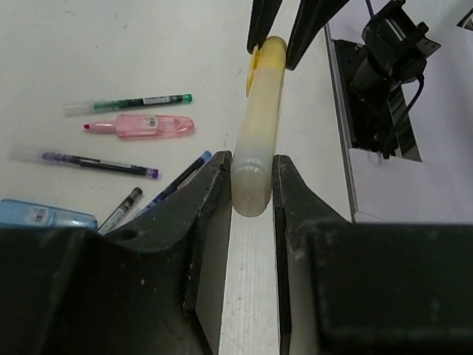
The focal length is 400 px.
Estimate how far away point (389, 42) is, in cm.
49.4
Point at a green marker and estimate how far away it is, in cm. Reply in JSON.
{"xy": [92, 106], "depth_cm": 44.4}
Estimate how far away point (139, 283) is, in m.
0.05
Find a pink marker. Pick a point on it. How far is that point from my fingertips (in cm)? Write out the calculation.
Where the fingertips would meet: pixel (252, 163), depth ≈ 14.9 cm
Pink marker: pixel (128, 125), depth ≈ 43.4 cm
Ahead = object depth - fingertip depth = 43.4 - 14.9 = 28.5 cm
Right of the fingertips ≈ -14.5 cm
Down from the fingertips ≈ -0.9 cm
Straight-line distance = √(ahead² + right² + down²) = √(28.5² + (-14.5)² + (-0.9)²) = 32.0 cm
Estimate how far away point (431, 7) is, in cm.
46.2
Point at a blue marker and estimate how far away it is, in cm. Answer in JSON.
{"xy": [10, 212], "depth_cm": 34.7}
